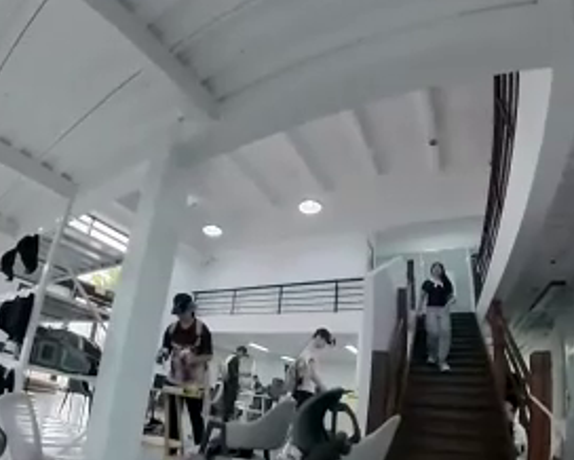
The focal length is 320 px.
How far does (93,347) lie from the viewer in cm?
154.7

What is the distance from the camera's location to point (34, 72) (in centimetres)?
174.3

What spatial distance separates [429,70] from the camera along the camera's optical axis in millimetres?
1579

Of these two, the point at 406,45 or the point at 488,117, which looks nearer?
the point at 406,45

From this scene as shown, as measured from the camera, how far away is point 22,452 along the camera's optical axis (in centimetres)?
82.6

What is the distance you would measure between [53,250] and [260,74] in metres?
1.607

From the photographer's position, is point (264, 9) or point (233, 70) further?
point (233, 70)

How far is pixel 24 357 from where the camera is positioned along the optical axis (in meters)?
1.132

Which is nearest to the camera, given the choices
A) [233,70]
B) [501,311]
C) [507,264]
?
[233,70]

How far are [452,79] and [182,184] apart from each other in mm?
1739

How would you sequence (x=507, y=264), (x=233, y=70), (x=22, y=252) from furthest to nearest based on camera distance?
(x=507, y=264) → (x=233, y=70) → (x=22, y=252)

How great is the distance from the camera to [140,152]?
2368 mm

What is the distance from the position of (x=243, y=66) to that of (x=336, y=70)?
0.568 metres

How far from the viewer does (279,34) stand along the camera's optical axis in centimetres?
173.5

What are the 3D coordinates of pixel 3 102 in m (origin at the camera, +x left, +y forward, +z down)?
(2.140, 1.894, -1.154)

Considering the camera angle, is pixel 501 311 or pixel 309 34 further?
pixel 501 311

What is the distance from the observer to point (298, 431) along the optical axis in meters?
0.677

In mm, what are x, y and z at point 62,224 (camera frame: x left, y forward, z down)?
(1237, 1509, -79)

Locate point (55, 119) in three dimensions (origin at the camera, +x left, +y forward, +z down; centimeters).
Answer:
(178.8, 214.7, -99.1)

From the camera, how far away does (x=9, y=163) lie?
2.306 meters

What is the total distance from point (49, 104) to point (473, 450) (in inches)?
188.65

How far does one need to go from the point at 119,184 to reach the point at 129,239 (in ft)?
2.906

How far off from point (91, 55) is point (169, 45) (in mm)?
525
